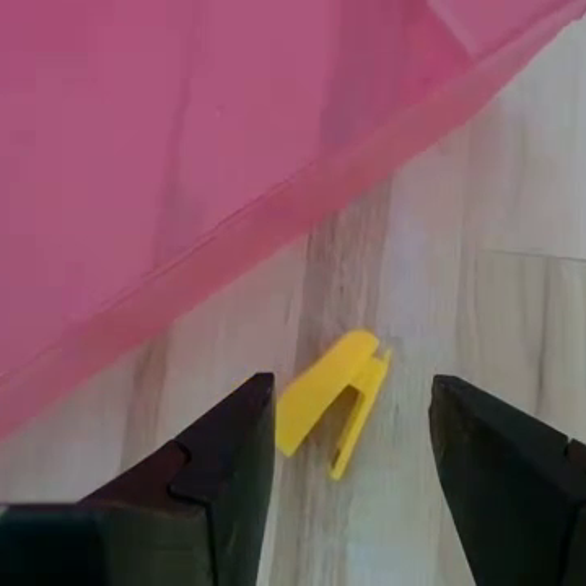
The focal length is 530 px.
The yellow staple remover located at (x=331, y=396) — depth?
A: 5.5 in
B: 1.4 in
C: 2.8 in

A: 5.5 in

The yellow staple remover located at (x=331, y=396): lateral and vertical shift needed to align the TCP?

Left: 0.1 in, down: 0.7 in.

